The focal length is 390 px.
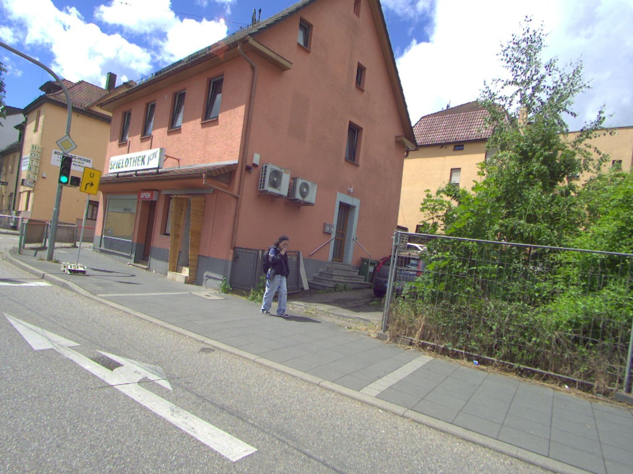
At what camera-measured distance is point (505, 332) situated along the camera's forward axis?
630 cm

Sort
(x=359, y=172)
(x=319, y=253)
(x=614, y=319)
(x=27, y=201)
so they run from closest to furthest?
(x=614, y=319) < (x=319, y=253) < (x=359, y=172) < (x=27, y=201)

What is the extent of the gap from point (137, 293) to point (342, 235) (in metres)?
7.99

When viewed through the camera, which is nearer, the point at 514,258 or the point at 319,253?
the point at 514,258

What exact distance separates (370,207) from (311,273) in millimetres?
4012

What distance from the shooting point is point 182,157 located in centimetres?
1259

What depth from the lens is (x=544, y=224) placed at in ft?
27.0

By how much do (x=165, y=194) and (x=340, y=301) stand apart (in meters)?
6.80

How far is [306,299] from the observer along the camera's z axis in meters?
10.9

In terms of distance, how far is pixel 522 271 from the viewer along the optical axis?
322 inches

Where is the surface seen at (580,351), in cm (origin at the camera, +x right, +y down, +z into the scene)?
(376, 158, 574)

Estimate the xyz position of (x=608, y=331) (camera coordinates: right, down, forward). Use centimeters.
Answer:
(413, 129, 573)

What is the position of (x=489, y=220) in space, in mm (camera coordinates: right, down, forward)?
(3047, -272, 7085)

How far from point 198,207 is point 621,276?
960cm

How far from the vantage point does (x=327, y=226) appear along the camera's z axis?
44.0 ft

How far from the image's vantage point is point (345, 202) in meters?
14.2

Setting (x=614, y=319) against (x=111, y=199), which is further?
(x=111, y=199)

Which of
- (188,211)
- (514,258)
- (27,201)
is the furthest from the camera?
(27,201)

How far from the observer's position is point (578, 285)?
7.39 meters

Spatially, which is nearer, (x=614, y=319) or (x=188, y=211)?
(x=614, y=319)

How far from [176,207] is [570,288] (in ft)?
33.4

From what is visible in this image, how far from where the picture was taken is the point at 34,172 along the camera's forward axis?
23903 millimetres

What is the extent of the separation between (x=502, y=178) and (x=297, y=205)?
19.3ft
